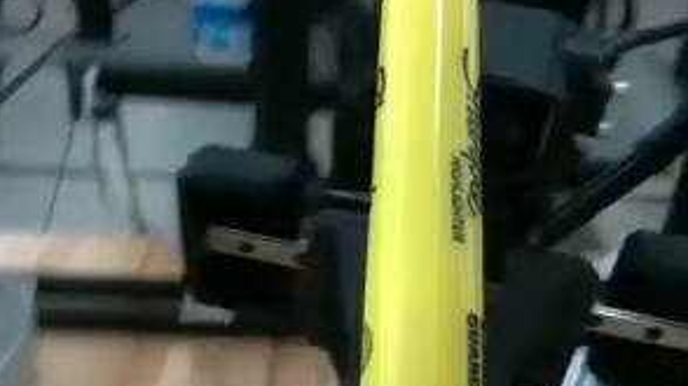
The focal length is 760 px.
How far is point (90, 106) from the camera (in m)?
1.011
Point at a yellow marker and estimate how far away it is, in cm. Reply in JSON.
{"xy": [427, 279], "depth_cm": 11.0}
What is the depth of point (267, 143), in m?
0.604
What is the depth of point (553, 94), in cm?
21.4
